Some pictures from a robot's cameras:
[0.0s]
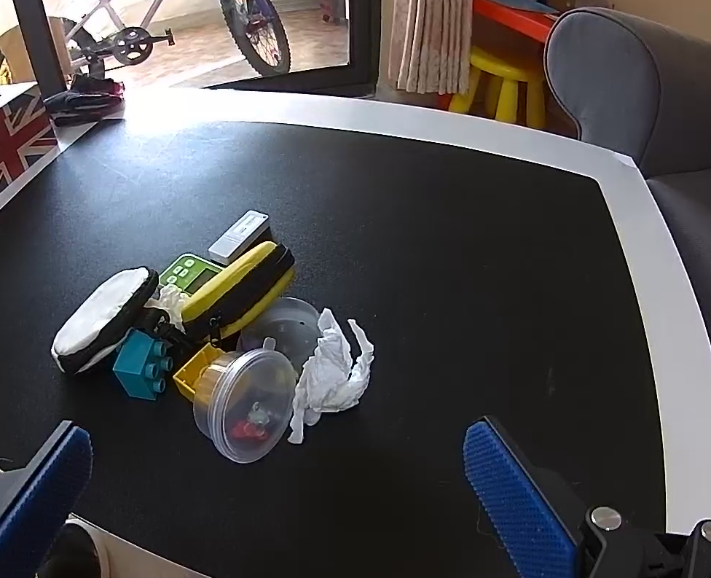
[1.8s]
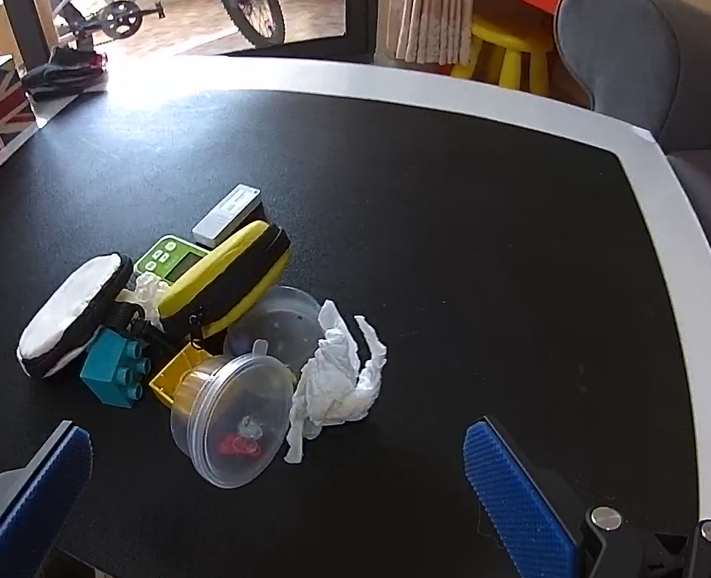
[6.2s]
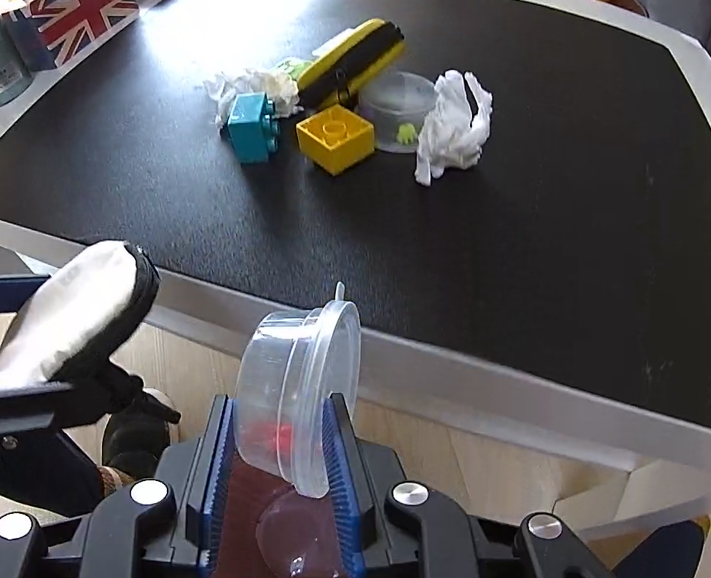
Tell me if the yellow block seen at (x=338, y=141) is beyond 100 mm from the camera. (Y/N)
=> Y.
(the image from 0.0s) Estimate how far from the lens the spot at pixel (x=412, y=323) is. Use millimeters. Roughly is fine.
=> 302
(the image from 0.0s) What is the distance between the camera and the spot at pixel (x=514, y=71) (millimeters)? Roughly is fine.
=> 1218
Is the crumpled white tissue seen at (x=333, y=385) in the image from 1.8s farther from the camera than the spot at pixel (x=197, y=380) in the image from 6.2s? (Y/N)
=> N.
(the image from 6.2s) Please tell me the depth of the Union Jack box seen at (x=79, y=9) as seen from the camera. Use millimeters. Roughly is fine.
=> 389
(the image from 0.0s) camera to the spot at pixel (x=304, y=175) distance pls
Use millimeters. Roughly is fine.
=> 421
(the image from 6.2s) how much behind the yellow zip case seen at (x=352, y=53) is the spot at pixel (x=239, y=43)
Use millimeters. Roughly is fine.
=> 136
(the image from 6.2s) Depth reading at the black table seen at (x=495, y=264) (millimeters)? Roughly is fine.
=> 213
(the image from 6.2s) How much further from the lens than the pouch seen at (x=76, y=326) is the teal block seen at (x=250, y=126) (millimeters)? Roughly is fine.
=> 104
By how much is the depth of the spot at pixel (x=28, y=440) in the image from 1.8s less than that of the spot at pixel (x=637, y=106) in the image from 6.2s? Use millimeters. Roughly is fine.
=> 108
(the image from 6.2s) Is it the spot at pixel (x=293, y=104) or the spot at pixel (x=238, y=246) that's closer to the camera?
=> spot at pixel (x=238, y=246)
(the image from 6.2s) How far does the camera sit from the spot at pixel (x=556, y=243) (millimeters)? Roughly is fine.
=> 219
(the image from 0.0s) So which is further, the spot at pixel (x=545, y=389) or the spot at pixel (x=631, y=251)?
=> spot at pixel (x=631, y=251)
